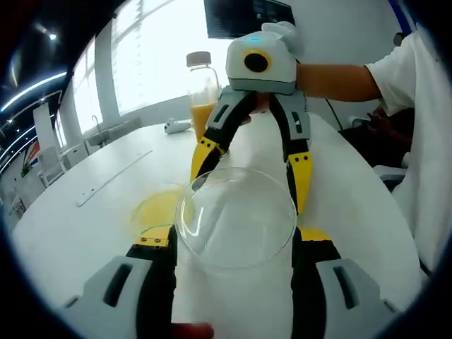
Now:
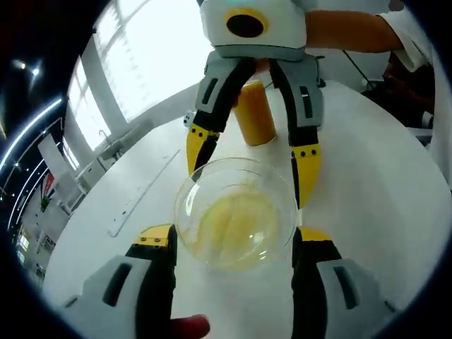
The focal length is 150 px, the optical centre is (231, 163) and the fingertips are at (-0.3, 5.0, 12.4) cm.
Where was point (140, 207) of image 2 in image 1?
[108, 187]
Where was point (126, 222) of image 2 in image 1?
[93, 196]
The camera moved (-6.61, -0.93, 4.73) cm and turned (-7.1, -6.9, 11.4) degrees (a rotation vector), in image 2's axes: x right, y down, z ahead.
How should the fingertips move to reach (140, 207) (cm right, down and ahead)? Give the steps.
Same point in image 1: (108, 187)
Lens distortion: too large to triangulate
Estimated depth ≈ 24.9 cm
Right of the camera ≈ -17.8 cm
Down from the camera ≈ 8.6 cm
Offset = (right, down, depth) − fingertips = (-17.8, 8.6, 24.9) − (-0.3, 5.0, 12.4) = (-17.5, 3.6, 12.5) cm
If I closed now, would that point be between the fingertips? no
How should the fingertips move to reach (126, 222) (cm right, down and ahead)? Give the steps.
Same point in image 1: (93, 196)
Lens distortion: too large to triangulate
Estimated depth ≈ 22.7 cm
Right of the camera ≈ -20.6 cm
Down from the camera ≈ 11.5 cm
Offset = (right, down, depth) − fingertips = (-20.6, 11.5, 22.7) − (-0.3, 5.0, 12.4) = (-20.3, 6.5, 10.3) cm
If I closed now, would that point be between the fingertips? no
